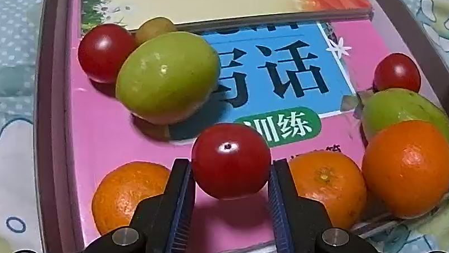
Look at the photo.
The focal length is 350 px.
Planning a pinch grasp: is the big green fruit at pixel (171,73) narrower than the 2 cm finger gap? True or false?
False.
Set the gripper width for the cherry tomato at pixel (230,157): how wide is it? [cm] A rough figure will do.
3 cm.
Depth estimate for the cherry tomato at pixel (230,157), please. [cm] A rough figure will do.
11 cm.
